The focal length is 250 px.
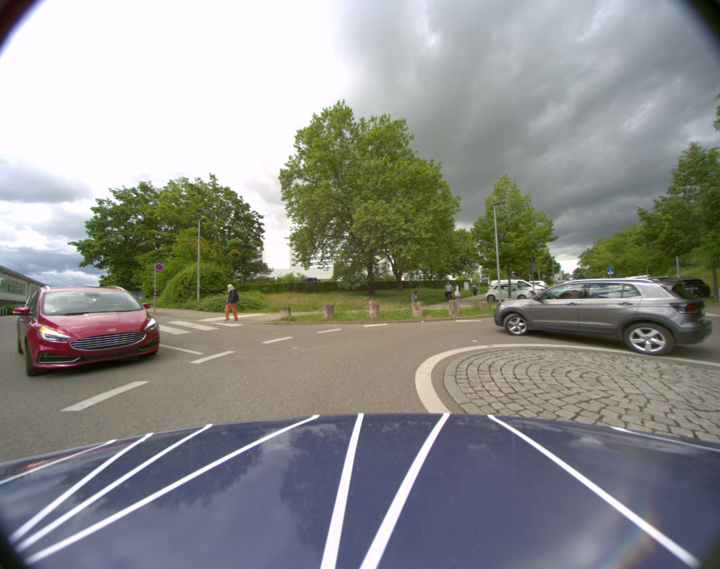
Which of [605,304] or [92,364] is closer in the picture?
[92,364]

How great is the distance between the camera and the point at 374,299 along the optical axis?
20596 mm

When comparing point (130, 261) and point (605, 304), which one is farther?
point (130, 261)

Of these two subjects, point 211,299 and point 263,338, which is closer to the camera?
point 263,338

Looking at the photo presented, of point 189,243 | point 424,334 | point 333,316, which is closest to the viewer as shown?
point 424,334

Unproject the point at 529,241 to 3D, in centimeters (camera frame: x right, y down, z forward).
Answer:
(1126, -306, 1699)

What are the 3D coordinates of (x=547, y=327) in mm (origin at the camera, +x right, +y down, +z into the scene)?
(4876, 1065, 6623)

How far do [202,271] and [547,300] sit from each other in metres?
19.8

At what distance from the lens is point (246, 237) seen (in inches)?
1150

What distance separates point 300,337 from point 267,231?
29.9 metres

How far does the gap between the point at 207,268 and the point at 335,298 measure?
10.1 metres

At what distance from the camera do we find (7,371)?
17.4 feet

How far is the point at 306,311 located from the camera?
1579 cm

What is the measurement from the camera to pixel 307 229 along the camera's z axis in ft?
77.2

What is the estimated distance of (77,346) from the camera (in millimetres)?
4479

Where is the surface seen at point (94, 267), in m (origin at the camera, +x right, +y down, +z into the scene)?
(-30.38, -2.25, 28.83)

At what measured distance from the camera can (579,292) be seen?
23.7ft

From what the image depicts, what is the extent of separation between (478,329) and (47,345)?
34.6 feet

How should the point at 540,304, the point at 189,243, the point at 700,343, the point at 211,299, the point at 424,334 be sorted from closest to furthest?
the point at 700,343, the point at 540,304, the point at 424,334, the point at 211,299, the point at 189,243

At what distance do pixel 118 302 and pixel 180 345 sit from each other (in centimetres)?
188

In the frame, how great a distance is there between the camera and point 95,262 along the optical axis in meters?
29.4

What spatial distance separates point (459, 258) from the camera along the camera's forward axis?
46231 millimetres

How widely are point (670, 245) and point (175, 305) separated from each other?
32522 millimetres
